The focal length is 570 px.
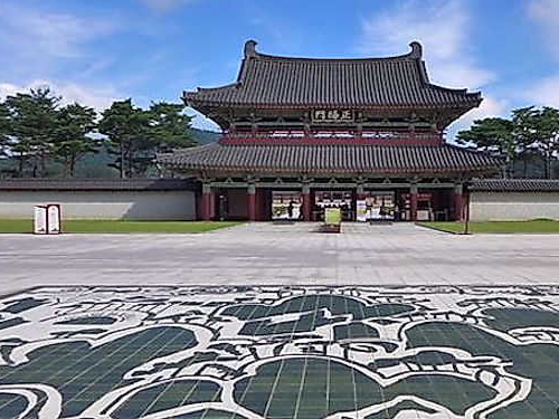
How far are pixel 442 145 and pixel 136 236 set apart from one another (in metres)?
19.3

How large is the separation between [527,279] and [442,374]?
614cm

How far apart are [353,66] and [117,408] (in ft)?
119

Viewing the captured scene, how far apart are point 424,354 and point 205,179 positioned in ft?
90.8

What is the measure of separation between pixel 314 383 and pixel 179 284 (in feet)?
18.4

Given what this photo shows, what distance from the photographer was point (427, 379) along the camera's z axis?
4.60 m

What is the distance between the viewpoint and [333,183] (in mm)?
32676

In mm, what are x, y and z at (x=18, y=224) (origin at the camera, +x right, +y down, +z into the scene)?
(-13756, 750, 30677)

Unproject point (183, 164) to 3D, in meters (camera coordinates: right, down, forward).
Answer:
(-5.11, -2.41, 30.72)

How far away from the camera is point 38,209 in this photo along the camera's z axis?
23515mm

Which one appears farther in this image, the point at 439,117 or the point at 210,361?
the point at 439,117

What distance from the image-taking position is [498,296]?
8298 mm

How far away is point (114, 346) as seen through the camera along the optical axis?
18.9 feet

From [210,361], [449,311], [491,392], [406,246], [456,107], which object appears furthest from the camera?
[456,107]

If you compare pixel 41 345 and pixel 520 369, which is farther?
pixel 41 345

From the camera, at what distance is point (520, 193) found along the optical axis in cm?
3334

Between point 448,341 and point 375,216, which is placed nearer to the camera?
point 448,341

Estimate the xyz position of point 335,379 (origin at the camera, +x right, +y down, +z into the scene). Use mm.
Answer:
(464, 1386, 4658)

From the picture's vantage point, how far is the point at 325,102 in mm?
33133

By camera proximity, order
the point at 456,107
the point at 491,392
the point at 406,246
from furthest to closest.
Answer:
the point at 456,107 → the point at 406,246 → the point at 491,392

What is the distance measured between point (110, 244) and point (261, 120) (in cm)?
1740

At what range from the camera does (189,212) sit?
113 ft

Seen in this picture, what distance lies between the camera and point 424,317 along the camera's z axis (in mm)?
6851
